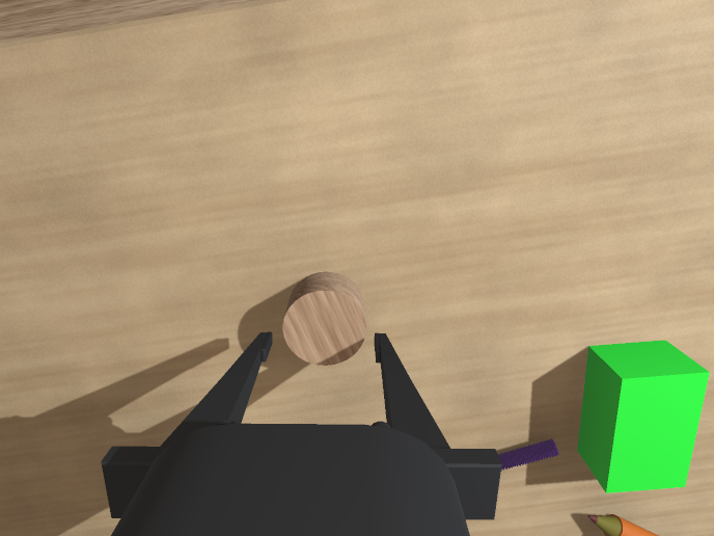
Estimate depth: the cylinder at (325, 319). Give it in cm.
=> 18 centimetres.
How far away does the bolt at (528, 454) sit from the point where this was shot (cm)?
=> 22 centimetres.
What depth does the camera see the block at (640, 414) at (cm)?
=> 19 centimetres.
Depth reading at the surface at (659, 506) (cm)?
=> 24 centimetres.
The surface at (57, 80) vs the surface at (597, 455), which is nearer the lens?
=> The surface at (57, 80).
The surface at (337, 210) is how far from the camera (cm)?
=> 18 centimetres.
